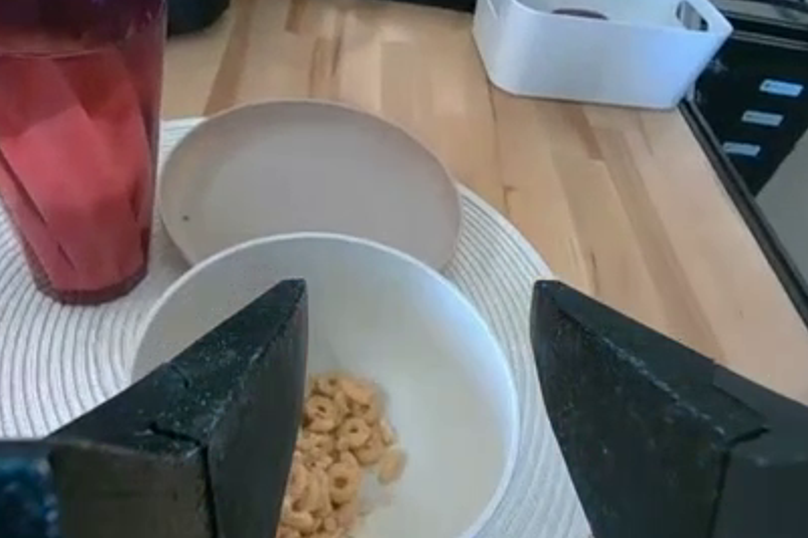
Does the cup need to move down or up in the image so that it reaches the bowl at <399, 331>? -> down
From the camera's view, does the cup sit left or right of the gripper? -> left
To drag the bowl at <399, 331> across to the small plate at <283, 168>, does it go up or down in the image? -> up
For the small plate at <283, 168> to come in line with the fixed gripper, does it have to move right? Answer yes or no. -> yes
Which way along the image's horizontal axis does the bowl at <399, 331> need to go to meet the cup? Reply with left or right. -> left
